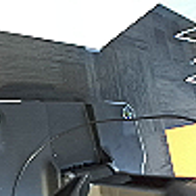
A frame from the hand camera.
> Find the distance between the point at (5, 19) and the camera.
0.862 m.
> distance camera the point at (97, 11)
0.891 m.
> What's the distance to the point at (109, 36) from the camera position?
1.121 m.
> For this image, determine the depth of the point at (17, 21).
0.885 m.
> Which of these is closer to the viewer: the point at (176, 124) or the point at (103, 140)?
The point at (103, 140).
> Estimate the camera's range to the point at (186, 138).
1.525 m.
